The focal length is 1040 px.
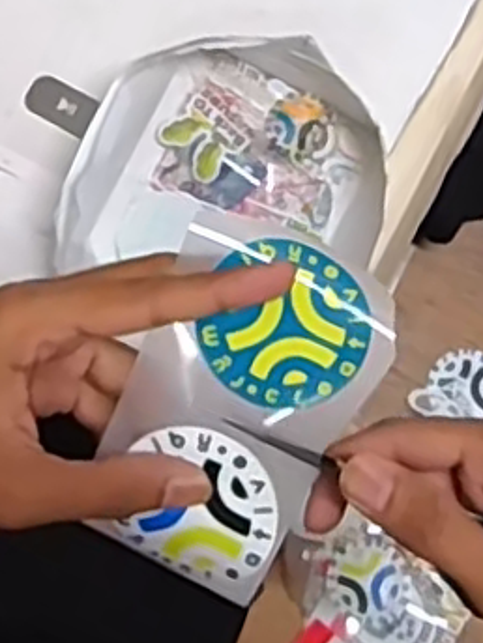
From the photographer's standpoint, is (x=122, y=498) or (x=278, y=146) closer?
(x=122, y=498)

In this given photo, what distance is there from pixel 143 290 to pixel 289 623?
0.447m

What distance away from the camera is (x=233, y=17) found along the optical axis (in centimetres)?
60.1

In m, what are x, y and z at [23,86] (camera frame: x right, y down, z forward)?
(-0.125, -0.134, 0.579)

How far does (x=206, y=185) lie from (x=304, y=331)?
0.745ft

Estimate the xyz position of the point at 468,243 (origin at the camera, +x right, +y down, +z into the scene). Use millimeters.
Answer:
(168, -58, 776)

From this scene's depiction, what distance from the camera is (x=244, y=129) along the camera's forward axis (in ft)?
1.879

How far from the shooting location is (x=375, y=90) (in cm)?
59.5

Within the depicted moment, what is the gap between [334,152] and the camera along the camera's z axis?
0.581m

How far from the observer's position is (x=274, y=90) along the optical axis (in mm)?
582

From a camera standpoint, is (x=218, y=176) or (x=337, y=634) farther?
(x=337, y=634)

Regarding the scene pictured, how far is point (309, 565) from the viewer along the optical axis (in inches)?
28.95

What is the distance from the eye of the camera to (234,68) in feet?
1.903

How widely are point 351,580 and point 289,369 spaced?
40.7cm

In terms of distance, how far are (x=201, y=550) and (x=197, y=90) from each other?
0.953 ft

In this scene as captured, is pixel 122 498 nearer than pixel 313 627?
Yes

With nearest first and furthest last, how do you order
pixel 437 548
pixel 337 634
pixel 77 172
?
pixel 437 548
pixel 77 172
pixel 337 634

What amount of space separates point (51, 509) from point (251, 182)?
0.265m

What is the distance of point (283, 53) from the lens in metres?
0.549

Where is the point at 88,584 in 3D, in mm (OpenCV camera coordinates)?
(-105, 177, 736)

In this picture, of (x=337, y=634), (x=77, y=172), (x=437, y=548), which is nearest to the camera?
(x=437, y=548)

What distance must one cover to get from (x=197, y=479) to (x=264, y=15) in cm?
33.7

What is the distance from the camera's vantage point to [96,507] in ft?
1.170
